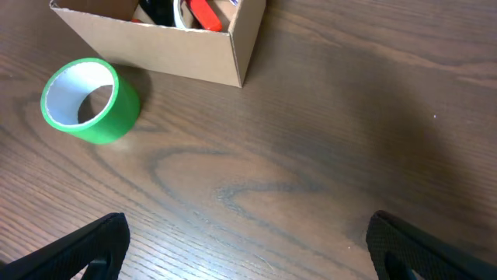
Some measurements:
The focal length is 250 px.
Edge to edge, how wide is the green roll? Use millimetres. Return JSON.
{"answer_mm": 100}
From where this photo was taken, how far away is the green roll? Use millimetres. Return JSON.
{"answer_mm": 303}
